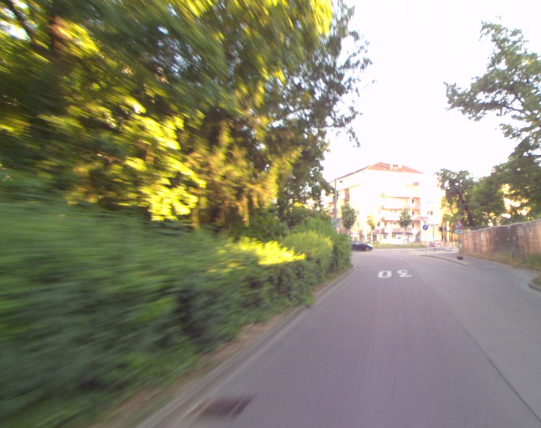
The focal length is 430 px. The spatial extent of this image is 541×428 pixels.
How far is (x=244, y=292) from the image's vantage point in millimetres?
7408

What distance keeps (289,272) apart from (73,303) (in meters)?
7.16

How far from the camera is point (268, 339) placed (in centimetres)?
712

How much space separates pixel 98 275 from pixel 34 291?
0.41m

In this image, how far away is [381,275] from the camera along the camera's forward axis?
1878cm

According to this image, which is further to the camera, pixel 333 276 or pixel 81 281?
pixel 333 276

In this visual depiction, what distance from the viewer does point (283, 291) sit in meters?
9.65

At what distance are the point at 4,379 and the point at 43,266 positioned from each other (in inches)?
31.9

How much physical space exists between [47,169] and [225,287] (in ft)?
12.4

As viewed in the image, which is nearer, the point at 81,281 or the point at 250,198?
the point at 81,281

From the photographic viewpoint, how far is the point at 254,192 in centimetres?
1058

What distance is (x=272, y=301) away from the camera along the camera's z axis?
365 inches

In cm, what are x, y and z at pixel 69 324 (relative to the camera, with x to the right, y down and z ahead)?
(-143, 86, 378)

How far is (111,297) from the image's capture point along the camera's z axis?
4128mm

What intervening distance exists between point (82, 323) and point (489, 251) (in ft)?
93.4

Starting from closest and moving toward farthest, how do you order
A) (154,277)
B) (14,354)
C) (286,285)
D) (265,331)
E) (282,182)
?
(14,354) < (154,277) < (265,331) < (286,285) < (282,182)

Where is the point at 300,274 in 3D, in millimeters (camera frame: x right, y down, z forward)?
(822, 1473, 10582)

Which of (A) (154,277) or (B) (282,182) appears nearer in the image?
(A) (154,277)

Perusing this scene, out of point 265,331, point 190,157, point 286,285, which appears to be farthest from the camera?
point 190,157

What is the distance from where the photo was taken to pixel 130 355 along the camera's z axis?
14.9ft

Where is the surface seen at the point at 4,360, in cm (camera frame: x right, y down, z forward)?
(-159, 95, 326)

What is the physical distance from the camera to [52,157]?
8.70 metres

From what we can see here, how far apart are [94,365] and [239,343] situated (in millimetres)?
2973
